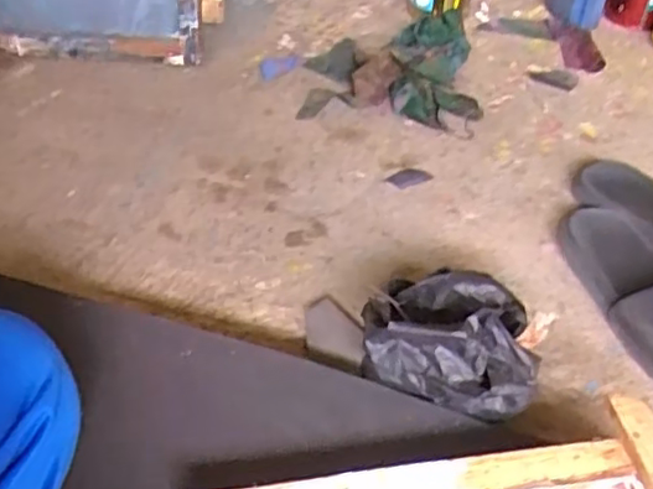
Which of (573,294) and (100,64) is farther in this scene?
(100,64)

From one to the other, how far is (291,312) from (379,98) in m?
0.402

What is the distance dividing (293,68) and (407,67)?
173mm

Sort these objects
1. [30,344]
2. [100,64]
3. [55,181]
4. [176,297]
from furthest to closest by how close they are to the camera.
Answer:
[100,64], [55,181], [176,297], [30,344]

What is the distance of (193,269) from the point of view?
32.07 inches

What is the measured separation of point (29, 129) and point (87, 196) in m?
0.147

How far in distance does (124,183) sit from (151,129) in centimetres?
12.1

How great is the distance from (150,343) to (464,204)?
1.369 feet

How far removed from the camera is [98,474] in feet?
2.032

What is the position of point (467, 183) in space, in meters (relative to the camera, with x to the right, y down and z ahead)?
(0.176, -0.076, 0.922)

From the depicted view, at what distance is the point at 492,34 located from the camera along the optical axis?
1.184m

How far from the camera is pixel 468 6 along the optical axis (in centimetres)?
121.4

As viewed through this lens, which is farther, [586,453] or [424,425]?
[424,425]

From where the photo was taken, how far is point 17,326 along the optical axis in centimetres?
53.6

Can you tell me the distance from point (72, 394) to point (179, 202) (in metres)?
0.373

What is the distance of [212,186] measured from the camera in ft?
3.019

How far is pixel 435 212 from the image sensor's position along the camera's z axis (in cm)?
89.3

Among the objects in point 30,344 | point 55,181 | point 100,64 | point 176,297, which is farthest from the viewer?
point 100,64

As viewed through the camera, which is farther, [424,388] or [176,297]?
[176,297]

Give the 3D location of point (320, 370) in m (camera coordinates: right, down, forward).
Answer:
(-0.006, 0.114, 0.675)

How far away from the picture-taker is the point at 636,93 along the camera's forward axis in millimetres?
1063

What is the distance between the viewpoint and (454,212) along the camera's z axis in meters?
0.895

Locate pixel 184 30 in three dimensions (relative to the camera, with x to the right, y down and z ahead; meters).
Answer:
(-0.207, -0.312, 1.079)
